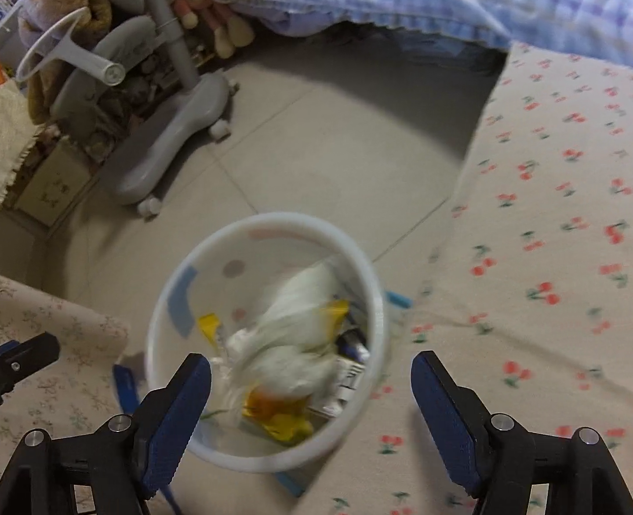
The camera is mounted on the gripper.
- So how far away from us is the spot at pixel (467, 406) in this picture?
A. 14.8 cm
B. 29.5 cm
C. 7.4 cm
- C.
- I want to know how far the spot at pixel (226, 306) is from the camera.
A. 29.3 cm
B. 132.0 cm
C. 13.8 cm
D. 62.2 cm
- A.
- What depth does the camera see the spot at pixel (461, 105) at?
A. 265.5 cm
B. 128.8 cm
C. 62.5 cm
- C.
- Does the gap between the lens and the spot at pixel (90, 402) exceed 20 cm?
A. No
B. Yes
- B.
